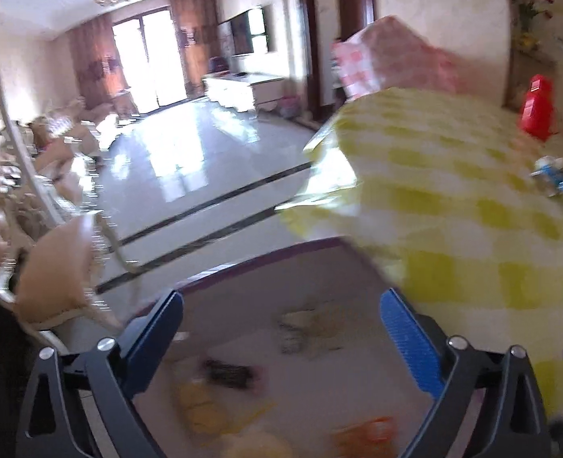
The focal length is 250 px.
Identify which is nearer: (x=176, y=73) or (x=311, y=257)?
(x=311, y=257)

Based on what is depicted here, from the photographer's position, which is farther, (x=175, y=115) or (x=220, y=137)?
(x=175, y=115)

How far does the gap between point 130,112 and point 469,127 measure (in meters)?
5.01

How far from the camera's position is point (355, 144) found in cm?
37.4

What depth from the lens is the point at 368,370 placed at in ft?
0.79

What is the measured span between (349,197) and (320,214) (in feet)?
0.14

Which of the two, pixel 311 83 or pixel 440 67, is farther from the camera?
pixel 311 83

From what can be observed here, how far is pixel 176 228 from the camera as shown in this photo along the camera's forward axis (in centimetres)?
149.6

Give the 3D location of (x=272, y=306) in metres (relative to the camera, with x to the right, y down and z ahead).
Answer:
(-0.010, 0.090, 0.277)

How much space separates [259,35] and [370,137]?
3353 millimetres

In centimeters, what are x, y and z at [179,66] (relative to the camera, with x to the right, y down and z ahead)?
(-197.4, -310.6, 371.7)

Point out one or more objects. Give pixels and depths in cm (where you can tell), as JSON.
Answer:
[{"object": "purple-rimmed box", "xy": [268, 256], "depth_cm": 24.2}, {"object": "pink checked chair cover", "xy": [388, 59], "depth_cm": 96.2}, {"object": "red thermos", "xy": [537, 107]}]

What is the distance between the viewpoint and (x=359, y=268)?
244mm

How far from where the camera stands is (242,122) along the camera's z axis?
288.1 centimetres

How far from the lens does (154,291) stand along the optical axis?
1.14 meters

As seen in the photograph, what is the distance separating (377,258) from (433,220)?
8.4cm

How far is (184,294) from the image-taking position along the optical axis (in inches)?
8.62

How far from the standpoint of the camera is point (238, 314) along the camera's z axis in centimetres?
26.3
